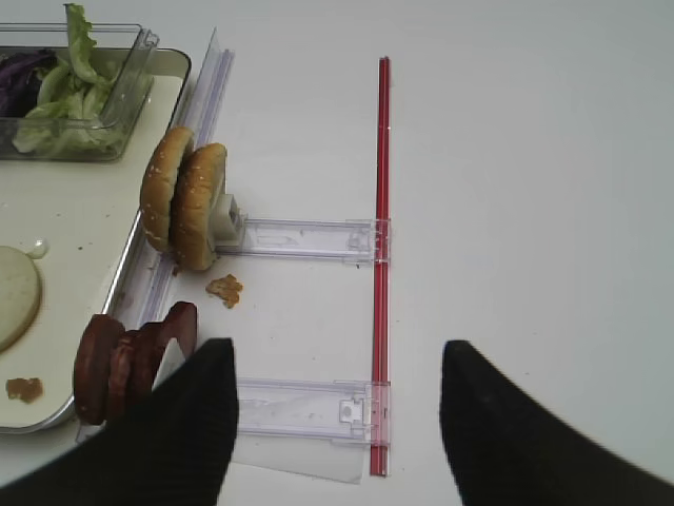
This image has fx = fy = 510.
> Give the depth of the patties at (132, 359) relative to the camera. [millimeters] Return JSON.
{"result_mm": 290}
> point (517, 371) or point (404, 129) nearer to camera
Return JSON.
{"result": "point (517, 371)"}
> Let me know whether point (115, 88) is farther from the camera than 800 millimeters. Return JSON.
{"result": false}
